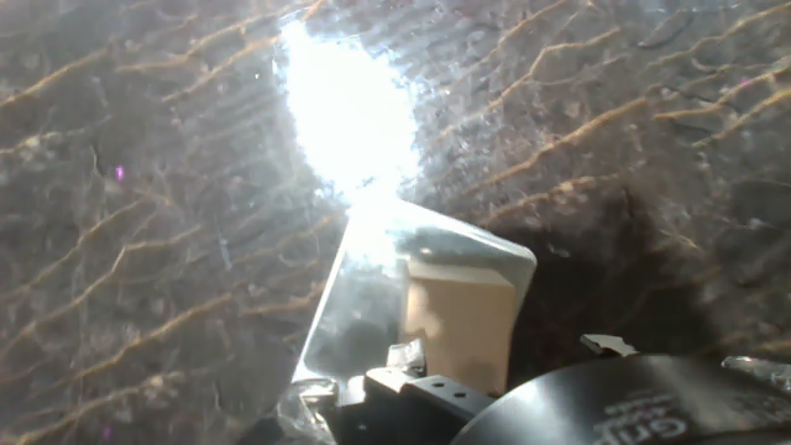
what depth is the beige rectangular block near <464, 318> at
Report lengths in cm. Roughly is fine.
25
